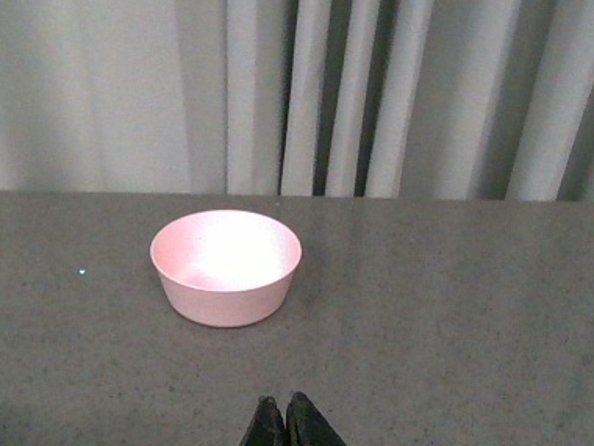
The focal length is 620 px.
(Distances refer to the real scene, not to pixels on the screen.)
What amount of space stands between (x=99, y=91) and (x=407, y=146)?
32.6 cm

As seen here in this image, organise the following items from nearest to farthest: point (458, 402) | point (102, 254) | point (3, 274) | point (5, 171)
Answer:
point (458, 402) → point (3, 274) → point (102, 254) → point (5, 171)

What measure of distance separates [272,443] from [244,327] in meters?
0.407

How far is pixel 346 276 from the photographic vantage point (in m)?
0.559

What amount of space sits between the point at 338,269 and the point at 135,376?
0.218 metres

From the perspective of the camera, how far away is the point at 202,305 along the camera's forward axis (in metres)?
0.460

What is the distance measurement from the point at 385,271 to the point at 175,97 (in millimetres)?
275

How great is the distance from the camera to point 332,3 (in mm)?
584

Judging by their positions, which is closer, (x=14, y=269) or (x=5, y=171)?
(x=14, y=269)

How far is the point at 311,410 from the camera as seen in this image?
0.304 ft

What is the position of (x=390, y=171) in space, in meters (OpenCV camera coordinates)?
(0.098, -0.054, 0.686)

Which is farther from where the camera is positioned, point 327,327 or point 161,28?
point 161,28

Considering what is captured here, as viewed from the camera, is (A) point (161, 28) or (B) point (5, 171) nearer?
(A) point (161, 28)

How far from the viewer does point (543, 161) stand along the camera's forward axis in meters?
0.695

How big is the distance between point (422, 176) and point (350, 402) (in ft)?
1.176

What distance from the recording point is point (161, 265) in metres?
0.497

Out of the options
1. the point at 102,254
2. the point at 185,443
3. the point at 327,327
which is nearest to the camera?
the point at 185,443

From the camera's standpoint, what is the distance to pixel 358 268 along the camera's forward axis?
57.1 centimetres

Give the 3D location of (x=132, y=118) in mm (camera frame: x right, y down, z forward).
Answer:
(-173, -110, 649)

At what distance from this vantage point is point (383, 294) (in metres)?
0.538

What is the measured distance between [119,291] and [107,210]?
159mm

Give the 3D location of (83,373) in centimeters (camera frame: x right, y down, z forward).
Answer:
(-15.2, 10.7, 42.5)

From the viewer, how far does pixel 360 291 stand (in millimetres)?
538
